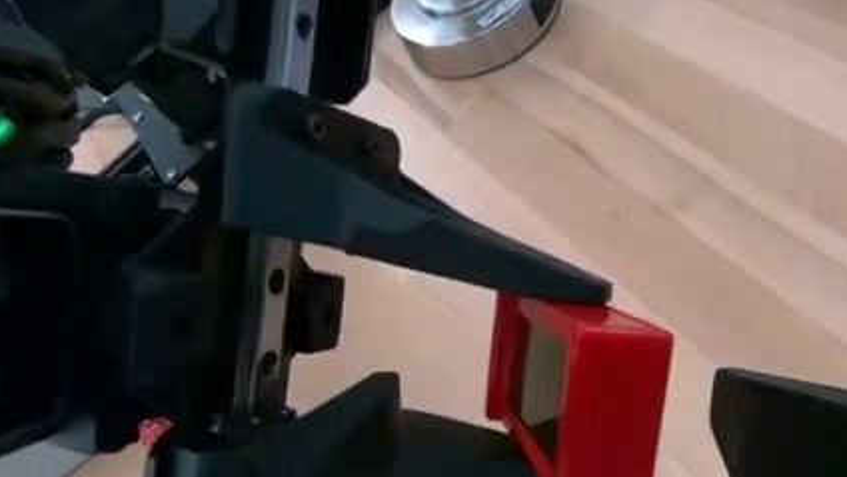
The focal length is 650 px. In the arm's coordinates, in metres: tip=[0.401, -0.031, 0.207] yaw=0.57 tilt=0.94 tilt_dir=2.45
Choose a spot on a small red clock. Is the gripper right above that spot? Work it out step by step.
Small red clock: pixel (582, 414)
Going straight down, the gripper lands at: (565, 401)
Error right in the picture ≈ 0.003 m
Error up in the picture ≈ -0.003 m
Picture right, in the arm's axes = (cos(yaw), sin(yaw)) = (cos(0.57), sin(0.57)) = (0.842, 0.540)
Picture up, in the arm's axes = (-sin(yaw), cos(yaw)) = (-0.540, 0.842)
Move = error right * picture right + error up * picture up = 0.003 * (0.842, 0.540) + (-0.003) * (-0.540, 0.842) = (0.004, -0.001) m
New position = tip + move = (0.401, -0.031) + (0.004, -0.001) = (0.405, -0.032) m
Length of the move = sqrt(0.004^2 + (-0.001)^2) = 0.004 m
Lined up (within 0.02 m)? 0.004 < 0.02, so yes
